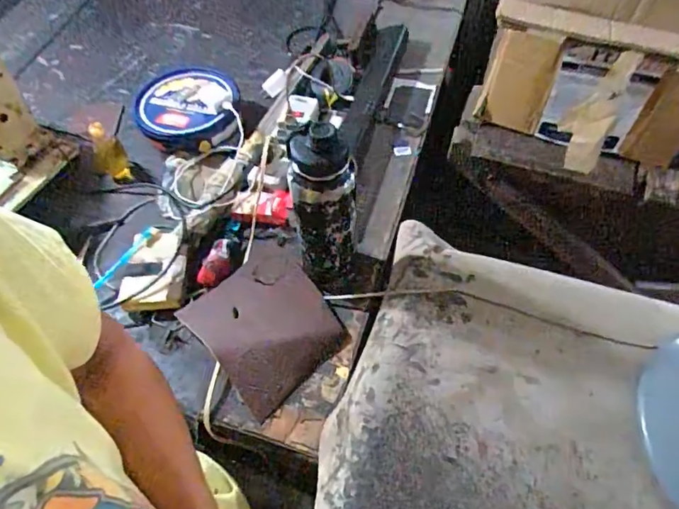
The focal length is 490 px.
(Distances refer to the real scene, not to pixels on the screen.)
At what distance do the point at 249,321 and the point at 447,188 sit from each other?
53.4 centimetres

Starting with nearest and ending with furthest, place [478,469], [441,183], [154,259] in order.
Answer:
[478,469]
[154,259]
[441,183]

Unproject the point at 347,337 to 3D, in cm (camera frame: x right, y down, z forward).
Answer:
(1.2, 12.2, 73.3)

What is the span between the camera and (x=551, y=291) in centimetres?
72.3

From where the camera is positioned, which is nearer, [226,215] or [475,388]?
[475,388]

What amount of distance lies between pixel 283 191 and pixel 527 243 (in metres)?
0.567

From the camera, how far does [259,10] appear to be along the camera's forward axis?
1316mm

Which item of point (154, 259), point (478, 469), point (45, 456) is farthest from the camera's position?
point (154, 259)

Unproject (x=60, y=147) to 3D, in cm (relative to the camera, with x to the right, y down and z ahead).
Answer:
(-53.3, -20.5, 94.4)

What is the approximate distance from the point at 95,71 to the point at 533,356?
1099mm

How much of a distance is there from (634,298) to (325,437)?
1.580 ft

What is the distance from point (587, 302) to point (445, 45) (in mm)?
787

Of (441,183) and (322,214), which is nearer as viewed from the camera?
(322,214)

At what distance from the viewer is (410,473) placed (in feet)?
1.889

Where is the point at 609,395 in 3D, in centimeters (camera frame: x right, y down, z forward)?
(34.5, 18.0, 63.1)

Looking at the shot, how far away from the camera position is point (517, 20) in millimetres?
709

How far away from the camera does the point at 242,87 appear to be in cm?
105.5

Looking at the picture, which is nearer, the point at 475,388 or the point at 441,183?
the point at 475,388

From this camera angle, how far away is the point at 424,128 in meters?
0.976

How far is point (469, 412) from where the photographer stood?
619 millimetres

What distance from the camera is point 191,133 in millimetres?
913

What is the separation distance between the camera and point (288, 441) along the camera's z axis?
653 mm

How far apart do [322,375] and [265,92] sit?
0.627 m
